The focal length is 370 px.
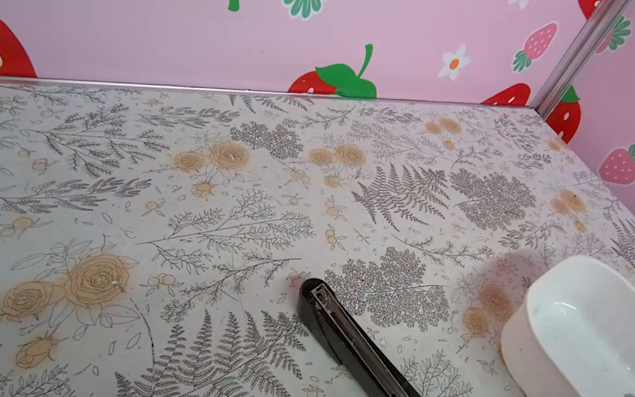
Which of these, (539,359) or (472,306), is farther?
(472,306)

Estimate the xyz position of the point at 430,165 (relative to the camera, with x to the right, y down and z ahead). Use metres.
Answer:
(0.161, -0.042, 0.501)

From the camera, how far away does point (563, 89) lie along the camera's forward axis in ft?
2.304

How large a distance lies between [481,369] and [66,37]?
1.766 feet

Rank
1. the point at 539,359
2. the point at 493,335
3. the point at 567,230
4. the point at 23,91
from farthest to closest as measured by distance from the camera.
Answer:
1. the point at 567,230
2. the point at 23,91
3. the point at 493,335
4. the point at 539,359

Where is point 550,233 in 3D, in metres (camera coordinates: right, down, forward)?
(0.322, 0.046, 0.465)

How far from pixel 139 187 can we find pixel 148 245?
0.215ft

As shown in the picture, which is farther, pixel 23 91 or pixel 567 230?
pixel 567 230

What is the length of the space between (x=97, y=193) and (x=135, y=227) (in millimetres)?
50

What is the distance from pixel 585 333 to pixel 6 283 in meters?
0.524

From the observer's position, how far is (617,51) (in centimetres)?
61.1

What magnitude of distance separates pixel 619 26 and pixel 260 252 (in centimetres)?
73.7

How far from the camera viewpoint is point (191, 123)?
0.451 metres

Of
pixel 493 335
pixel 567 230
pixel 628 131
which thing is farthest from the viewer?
pixel 628 131

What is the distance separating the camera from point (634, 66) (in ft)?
1.919

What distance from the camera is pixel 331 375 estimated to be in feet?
0.962

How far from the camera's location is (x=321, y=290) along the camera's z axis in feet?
1.010

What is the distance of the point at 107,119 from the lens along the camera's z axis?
16.76 inches

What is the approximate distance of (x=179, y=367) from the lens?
28.0 cm

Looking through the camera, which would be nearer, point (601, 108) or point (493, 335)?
point (493, 335)

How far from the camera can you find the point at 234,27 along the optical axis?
484 mm

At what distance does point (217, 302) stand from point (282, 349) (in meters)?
0.065

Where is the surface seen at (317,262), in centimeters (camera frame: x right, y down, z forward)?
(0.2, 5.9, 36.0)
